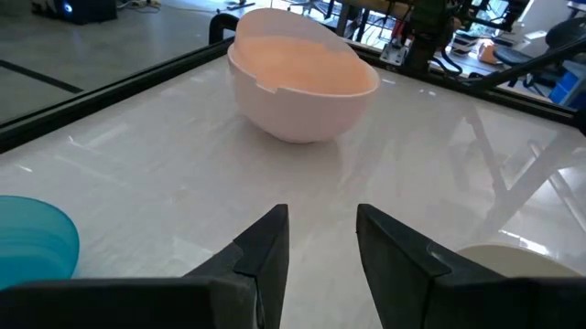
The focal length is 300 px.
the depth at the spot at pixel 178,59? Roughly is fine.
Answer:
48 centimetres.
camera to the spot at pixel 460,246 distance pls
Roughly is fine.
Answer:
29 centimetres.
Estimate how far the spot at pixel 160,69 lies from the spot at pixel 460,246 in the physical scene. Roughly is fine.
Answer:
45 centimetres.
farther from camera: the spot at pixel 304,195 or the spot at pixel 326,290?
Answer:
The spot at pixel 304,195.
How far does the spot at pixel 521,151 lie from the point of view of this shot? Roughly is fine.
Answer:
49 centimetres.
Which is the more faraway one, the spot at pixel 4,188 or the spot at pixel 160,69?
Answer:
The spot at pixel 160,69.
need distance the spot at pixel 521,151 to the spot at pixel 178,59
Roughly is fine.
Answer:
59 centimetres.
